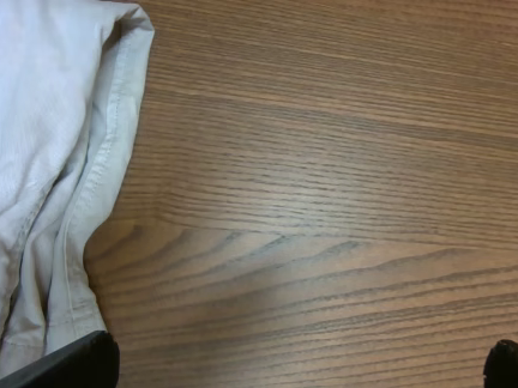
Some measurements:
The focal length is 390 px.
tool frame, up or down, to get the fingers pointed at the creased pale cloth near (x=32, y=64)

up

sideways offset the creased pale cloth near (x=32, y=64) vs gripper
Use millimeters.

left 135 mm

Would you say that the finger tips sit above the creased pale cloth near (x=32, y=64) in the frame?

no

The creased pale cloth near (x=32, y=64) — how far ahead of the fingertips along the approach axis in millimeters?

136 mm

